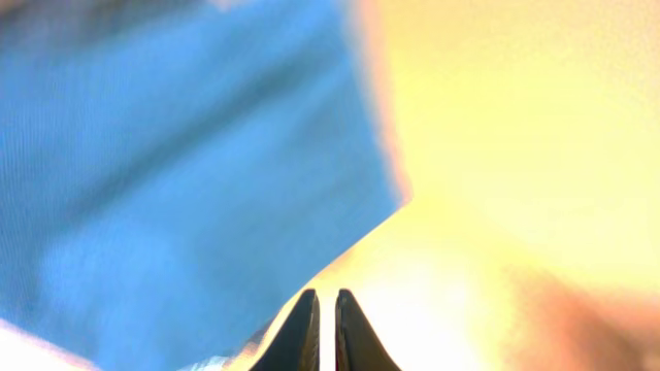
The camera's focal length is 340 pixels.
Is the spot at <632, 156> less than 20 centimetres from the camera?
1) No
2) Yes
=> 1) No
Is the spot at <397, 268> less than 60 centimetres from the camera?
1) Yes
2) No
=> 1) Yes
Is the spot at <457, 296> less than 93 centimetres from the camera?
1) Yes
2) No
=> 1) Yes
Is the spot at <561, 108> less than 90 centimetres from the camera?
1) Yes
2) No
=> 1) Yes
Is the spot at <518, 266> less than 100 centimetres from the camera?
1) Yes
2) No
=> 1) Yes
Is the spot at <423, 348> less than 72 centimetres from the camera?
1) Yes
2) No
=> 1) Yes
